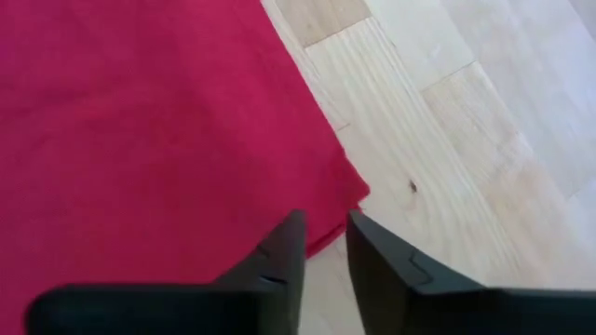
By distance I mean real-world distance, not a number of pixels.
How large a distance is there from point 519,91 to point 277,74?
0.147 meters

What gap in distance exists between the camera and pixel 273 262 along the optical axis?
67 millimetres

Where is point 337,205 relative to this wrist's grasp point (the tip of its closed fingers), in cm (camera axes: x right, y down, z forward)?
(0.8, -0.2, 3.4)

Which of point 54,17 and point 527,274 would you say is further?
point 527,274

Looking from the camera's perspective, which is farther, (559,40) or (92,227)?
(559,40)

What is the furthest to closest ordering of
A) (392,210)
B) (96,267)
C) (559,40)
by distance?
(559,40)
(392,210)
(96,267)

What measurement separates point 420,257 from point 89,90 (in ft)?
0.472

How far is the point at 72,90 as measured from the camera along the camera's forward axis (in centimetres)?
12.9

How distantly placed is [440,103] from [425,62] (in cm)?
2.5

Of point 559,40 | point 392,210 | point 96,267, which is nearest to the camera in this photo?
point 96,267

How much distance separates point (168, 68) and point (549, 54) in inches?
8.99

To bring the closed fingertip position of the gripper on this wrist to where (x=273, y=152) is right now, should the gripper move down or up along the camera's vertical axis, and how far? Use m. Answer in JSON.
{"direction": "up", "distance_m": 0.027}

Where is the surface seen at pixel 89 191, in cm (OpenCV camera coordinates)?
(-8.7, 0.9, 12.5)

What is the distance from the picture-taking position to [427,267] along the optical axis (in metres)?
0.066

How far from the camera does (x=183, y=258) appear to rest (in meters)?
0.129

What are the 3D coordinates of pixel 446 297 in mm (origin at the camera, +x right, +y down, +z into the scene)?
(23, 20, 48)

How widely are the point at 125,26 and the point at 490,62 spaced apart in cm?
19.9

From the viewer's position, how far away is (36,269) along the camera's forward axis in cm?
11.8

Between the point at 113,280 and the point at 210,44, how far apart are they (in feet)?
0.369

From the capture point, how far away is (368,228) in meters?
0.089

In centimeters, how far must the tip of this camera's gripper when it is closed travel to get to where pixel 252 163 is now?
4.9

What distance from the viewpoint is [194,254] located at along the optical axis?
0.130 m

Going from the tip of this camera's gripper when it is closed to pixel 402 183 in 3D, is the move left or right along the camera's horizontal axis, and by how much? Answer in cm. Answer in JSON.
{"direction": "right", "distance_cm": 4.3}

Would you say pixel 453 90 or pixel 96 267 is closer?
pixel 96 267

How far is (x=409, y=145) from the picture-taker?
16.1 centimetres

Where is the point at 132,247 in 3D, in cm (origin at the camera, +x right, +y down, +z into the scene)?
(-6.9, 3.2, 12.6)

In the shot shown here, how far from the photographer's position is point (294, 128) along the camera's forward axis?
0.148 m
